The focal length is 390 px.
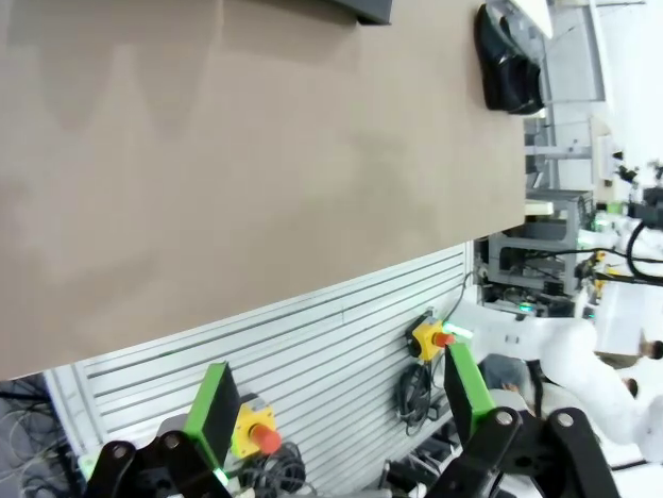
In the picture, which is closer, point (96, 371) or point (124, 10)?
point (124, 10)

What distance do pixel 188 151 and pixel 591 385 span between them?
0.90m

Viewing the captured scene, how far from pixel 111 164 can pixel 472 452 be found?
0.36 m

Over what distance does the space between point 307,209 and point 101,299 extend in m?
0.27

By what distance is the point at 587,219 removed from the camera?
2381 mm

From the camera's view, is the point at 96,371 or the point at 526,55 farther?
the point at 526,55

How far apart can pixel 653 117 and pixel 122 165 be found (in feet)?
14.22

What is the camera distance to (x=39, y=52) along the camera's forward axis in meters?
0.24

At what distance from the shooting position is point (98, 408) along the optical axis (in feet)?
1.44

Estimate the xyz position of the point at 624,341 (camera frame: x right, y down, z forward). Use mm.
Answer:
(2393, 746, 2444)

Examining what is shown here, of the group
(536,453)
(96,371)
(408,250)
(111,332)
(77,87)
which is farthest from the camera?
(408,250)

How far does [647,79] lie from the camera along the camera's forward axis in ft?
8.73

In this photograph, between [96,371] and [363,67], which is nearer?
[96,371]

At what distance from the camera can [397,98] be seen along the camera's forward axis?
574 millimetres

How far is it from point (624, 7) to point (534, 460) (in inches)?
188.63

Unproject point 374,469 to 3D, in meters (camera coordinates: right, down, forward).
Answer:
(0.111, 0.575, 0.889)

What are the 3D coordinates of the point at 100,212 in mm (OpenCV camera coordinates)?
(-214, -34, 312)

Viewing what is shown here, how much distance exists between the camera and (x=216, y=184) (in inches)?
15.44

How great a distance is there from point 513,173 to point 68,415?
106.8 cm

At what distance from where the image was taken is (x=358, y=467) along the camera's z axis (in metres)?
0.84

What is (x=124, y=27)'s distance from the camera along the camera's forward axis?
11.62 inches

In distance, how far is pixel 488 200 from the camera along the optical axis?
0.82 m

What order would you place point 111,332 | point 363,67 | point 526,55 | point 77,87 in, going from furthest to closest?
point 526,55, point 363,67, point 111,332, point 77,87
